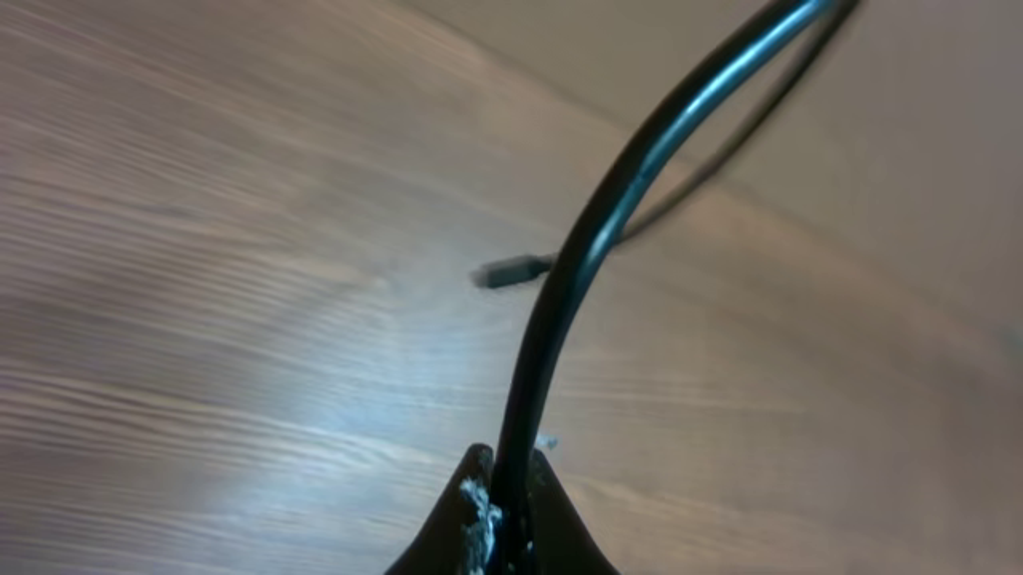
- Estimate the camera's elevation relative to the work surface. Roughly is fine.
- The camera is 41 cm above the work surface.
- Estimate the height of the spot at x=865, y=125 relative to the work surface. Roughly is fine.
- The spot at x=865, y=125 is 16 cm above the work surface.
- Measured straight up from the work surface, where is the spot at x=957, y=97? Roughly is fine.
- The spot at x=957, y=97 is 23 cm above the work surface.
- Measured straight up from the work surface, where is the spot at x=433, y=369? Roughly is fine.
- Relative to the work surface, the height of the spot at x=433, y=369 is 0 cm.
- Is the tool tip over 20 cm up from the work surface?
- yes
